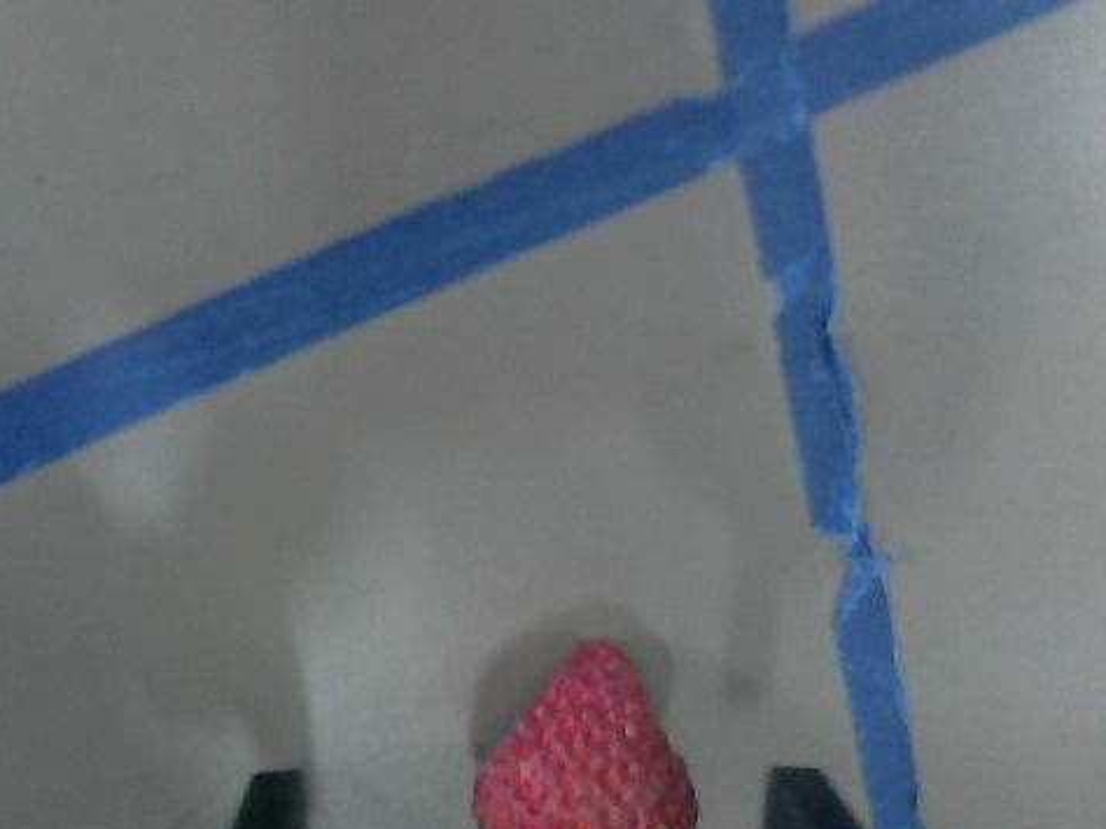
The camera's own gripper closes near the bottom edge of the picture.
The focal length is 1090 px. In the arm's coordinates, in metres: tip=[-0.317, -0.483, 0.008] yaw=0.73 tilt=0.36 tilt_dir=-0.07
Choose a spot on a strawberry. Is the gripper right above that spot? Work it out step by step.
Strawberry: pixel (584, 799)
Where the gripper would land: (537, 822)
Offset right in the image: about 0.002 m
Offset up in the image: about 0.016 m
Image right, in the arm's axes = (cos(yaw), sin(yaw)) = (cos(0.73), sin(0.73)) = (0.745, 0.667)
Image up, in the arm's axes = (-sin(yaw), cos(yaw)) = (-0.667, 0.745)
Move = offset right * image right + offset up * image up = 0.002 * (0.745, 0.667) + 0.016 * (-0.667, 0.745) = (-0.009, 0.013) m
Target = tip + move = (-0.317, -0.483) + (-0.009, 0.013) = (-0.326, -0.470) m
Length of the move = sqrt((-0.009)^2 + 0.013^2) = 0.016 m
Lined up (within 0.02 m)? 0.016 < 0.02, so yes
